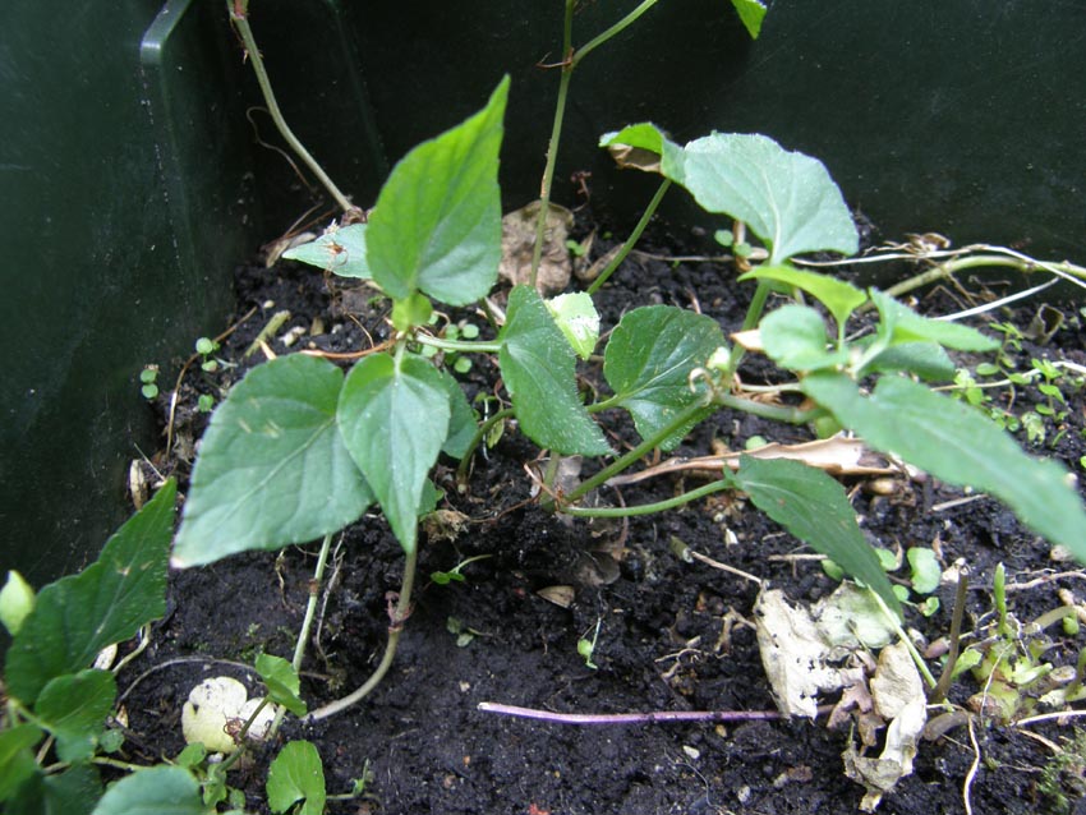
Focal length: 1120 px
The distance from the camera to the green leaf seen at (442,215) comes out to 0.21 meters.
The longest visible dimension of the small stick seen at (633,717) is 0.08 meters.
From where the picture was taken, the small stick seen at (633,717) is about 0.27 meters away.
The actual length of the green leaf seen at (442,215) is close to 0.05 meters.
